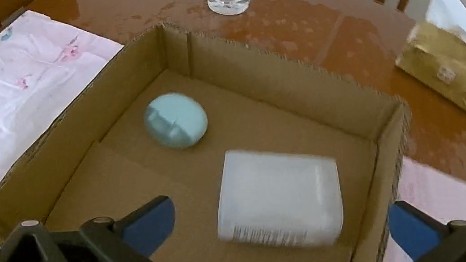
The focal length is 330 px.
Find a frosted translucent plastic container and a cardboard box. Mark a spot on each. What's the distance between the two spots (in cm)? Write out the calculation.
Frosted translucent plastic container: pixel (275, 200), depth ≈ 21.8 cm
Cardboard box: pixel (96, 161), depth ≈ 25.8 cm
Offset across the image ≈ 15.9 cm
Depth offset = 25.8 − 21.8 = 4.0 cm
Distance = √(offset across the image² + depth offset²) = √(15.9² + 4.0²) = 16.4 cm
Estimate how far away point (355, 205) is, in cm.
27.3
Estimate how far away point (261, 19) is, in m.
0.440
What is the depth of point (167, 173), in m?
0.266
